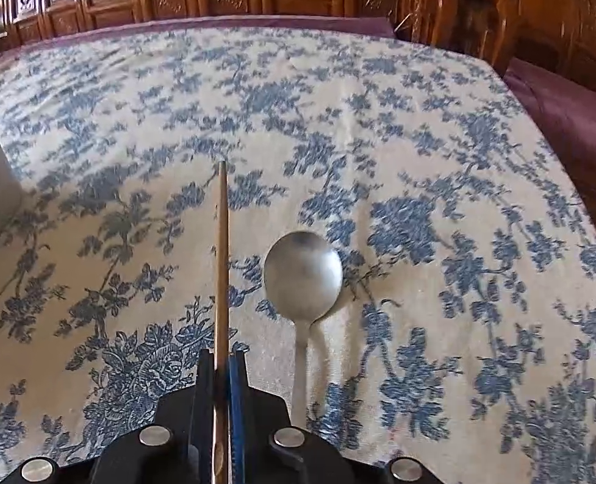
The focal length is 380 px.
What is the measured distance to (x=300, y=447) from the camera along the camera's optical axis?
74 mm

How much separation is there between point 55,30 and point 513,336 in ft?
5.70

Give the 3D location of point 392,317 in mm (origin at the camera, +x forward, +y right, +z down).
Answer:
(198, 53, 40)

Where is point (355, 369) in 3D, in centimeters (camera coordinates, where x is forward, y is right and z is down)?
(17.6, 3.0, 6.1)

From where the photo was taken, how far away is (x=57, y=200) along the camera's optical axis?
0.835 ft

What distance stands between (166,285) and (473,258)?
7.65 inches

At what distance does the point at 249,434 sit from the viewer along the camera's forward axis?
0.08 meters

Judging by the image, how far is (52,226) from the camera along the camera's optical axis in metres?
0.23

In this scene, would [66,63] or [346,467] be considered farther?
[66,63]

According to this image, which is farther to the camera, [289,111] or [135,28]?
[135,28]

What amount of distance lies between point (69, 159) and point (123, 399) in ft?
0.80

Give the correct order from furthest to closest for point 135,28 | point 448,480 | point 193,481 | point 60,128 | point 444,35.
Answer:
point 135,28 → point 444,35 → point 60,128 → point 448,480 → point 193,481

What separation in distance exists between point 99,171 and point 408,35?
93.5 centimetres

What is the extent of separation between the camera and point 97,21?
1126 mm

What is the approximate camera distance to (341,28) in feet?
3.08

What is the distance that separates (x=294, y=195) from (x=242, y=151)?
0.07 meters

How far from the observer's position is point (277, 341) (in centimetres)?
18.5

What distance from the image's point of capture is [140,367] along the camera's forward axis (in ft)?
0.55

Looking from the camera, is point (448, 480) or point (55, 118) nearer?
point (448, 480)

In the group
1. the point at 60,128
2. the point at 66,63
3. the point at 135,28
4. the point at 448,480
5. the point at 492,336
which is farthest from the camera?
the point at 135,28

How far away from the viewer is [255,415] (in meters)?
0.09

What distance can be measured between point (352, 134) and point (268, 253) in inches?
6.65

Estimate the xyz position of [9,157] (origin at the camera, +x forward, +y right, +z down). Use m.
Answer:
(0.304, -0.297, -0.098)
